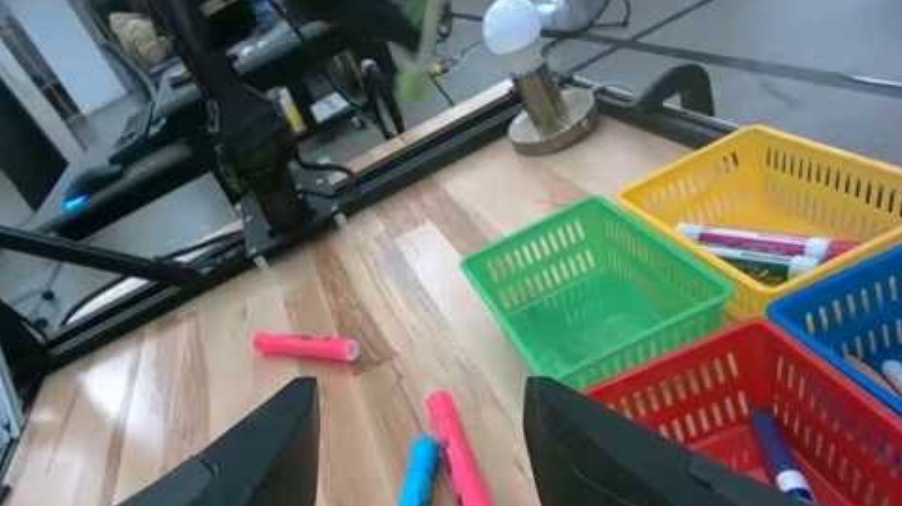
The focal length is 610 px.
(1) Which vertical rule-of-thirds line is the red basket at pixel (885, 478) nearer to: right or left?
[A] right
[B] left
Solution: A
(2) If the blue basket at pixel (891, 298) were pushed a little toward the left edge of the frame, would it get farther from the centre?
[A] yes
[B] no
Solution: B
